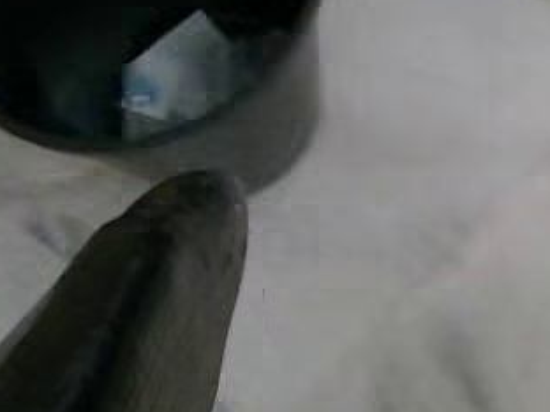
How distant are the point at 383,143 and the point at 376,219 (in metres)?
0.082

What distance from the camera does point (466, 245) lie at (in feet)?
2.379

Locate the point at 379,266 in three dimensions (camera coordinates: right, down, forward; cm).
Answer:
(10.7, 6.2, 73.3)

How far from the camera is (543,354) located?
2.295 feet

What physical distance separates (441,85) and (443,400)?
0.328m

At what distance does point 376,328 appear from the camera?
2.376 feet

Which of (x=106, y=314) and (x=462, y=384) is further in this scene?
(x=462, y=384)

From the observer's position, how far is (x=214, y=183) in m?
0.095

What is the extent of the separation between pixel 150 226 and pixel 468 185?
692 mm

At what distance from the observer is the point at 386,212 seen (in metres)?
0.741

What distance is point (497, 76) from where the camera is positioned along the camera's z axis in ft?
2.488

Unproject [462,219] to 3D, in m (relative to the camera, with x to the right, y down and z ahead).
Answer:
(0.194, 0.014, 0.731)

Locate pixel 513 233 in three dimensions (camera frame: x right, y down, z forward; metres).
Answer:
(0.245, 0.029, 0.722)

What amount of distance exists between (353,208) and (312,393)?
0.612ft

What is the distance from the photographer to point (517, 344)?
2.312 ft

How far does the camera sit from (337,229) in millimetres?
744

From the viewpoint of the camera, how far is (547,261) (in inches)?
28.06

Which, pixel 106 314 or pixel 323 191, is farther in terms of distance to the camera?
pixel 323 191

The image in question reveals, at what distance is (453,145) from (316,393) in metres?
0.289

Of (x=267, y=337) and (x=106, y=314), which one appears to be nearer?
(x=106, y=314)

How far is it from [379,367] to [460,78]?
1.043 ft
